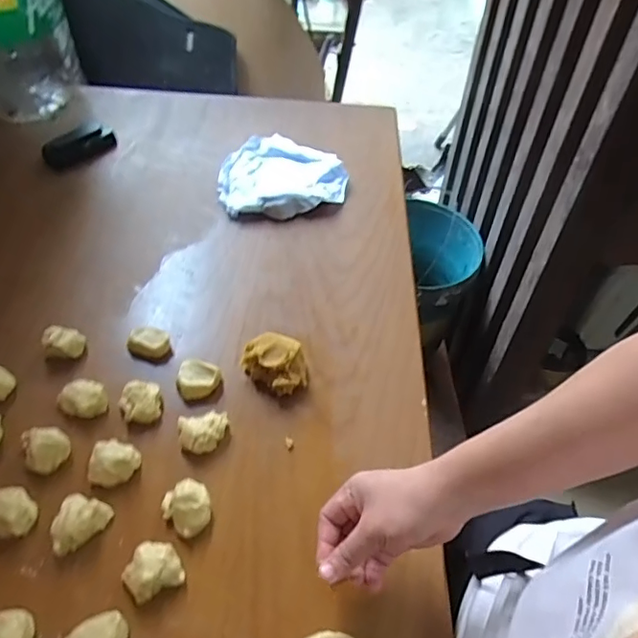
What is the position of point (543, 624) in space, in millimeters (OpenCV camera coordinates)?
(139, 189, 334)

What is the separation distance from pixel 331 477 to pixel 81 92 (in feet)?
2.54

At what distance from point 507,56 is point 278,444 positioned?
99.5 centimetres

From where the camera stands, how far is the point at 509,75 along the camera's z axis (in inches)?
44.36

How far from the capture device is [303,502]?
20.96 inches

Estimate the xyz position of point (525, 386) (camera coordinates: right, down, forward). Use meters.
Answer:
(0.515, 0.169, 1.348)

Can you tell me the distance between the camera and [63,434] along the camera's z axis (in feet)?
1.80

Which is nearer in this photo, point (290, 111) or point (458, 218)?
point (290, 111)

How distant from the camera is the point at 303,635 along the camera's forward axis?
46.7 cm

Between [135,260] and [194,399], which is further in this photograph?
[135,260]

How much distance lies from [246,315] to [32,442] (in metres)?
0.27

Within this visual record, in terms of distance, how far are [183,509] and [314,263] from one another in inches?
14.09

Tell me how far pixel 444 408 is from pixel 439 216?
1.513 ft

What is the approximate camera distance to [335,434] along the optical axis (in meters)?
0.58

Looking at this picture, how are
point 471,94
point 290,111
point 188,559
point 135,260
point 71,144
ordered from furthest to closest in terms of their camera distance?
point 471,94
point 290,111
point 71,144
point 135,260
point 188,559

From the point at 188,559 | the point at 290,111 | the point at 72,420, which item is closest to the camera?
the point at 188,559

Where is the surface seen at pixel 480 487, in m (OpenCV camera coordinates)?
(0.123, 0.128, 0.410)

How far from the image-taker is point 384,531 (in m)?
0.42

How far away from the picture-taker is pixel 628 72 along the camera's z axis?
69.9 centimetres

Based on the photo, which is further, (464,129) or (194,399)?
(464,129)

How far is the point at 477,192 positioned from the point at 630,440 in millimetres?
1001

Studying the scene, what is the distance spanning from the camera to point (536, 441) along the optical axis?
0.39 metres

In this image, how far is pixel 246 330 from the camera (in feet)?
2.16
